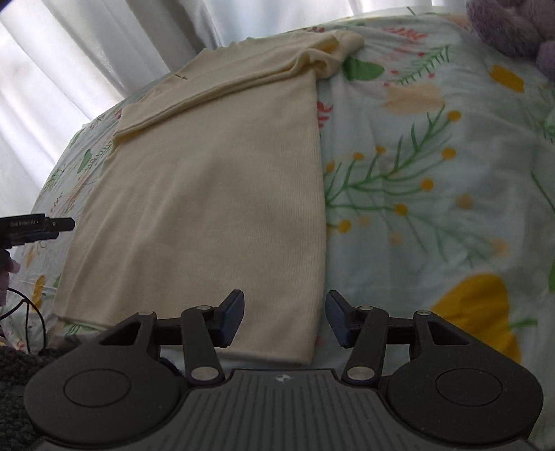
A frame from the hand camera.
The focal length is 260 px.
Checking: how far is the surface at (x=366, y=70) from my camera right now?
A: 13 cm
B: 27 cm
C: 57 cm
B

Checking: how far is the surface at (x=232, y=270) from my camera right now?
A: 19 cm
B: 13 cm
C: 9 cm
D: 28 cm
A

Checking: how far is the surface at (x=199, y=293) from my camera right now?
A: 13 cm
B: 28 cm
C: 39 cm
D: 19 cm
D

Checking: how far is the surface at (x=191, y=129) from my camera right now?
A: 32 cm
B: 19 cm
A

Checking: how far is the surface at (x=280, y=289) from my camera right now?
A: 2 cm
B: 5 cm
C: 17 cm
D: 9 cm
C

